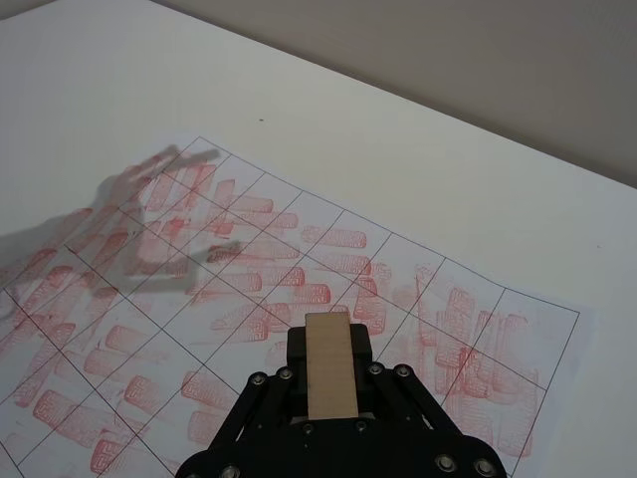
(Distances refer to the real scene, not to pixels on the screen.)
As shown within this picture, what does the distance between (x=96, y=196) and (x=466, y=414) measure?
26.7 cm

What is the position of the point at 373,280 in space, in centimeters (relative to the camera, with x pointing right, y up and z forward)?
(2.7, -2.0, 19.1)

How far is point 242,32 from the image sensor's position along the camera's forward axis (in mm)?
389

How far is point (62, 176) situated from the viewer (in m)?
0.297

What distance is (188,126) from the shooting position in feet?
0.930

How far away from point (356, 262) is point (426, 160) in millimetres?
76

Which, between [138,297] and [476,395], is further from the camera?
[138,297]

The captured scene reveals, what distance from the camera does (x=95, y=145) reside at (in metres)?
0.307

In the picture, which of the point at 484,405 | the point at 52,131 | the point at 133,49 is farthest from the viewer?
the point at 133,49

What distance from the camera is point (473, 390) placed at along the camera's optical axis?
0.518 feet

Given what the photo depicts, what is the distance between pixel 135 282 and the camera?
22.6 centimetres

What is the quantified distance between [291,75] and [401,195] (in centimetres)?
14.2

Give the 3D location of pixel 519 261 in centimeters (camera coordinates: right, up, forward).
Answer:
(9.3, -1.0, 18.2)

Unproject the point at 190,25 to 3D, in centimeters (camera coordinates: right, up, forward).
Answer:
(-12.0, 20.1, 36.5)

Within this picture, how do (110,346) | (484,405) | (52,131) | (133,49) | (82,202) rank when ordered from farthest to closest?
(133,49)
(52,131)
(82,202)
(110,346)
(484,405)

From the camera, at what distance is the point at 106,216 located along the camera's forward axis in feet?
0.861

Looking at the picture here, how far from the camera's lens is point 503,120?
26.7cm

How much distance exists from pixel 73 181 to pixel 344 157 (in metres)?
0.207

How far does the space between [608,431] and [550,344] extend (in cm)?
3.4

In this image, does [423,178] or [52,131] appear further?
[52,131]

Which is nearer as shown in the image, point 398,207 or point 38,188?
point 398,207

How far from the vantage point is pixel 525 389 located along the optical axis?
15.4 centimetres
